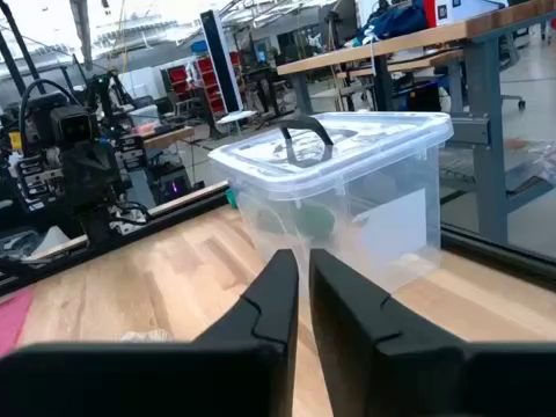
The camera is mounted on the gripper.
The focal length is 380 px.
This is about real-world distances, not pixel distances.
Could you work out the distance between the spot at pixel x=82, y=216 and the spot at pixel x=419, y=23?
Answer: approx. 1169 mm
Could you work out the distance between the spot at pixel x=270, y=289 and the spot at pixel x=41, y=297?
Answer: approx. 605 mm
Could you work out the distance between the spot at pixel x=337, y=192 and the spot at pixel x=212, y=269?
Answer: approx. 253 mm
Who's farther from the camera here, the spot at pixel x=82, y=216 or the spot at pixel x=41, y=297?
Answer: the spot at pixel x=82, y=216
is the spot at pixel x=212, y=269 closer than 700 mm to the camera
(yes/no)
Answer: yes
